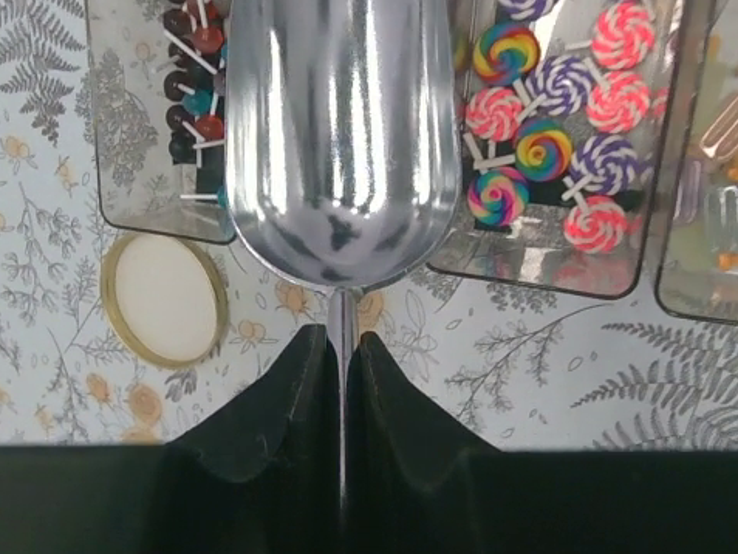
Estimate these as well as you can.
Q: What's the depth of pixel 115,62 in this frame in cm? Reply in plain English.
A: Along the camera's viewing axis, pixel 115,62 is 32.9 cm out.
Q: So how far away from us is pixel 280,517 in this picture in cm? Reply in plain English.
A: From the viewpoint of this photo, pixel 280,517 is 6.2 cm away.
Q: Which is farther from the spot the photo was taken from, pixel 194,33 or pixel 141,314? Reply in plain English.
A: Seen from the camera, of pixel 194,33 and pixel 141,314 the further one is pixel 141,314.
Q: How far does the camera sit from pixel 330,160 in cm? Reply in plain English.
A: The z-distance from the camera to pixel 330,160 is 12.5 cm.
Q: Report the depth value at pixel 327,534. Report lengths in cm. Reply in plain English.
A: The distance between the lens and pixel 327,534 is 10.3 cm.
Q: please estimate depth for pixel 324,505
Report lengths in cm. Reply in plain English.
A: From the look of it, pixel 324,505 is 10.5 cm from the camera.
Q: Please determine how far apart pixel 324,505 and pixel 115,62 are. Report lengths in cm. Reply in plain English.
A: From pixel 324,505 to pixel 115,62 it is 30.6 cm.
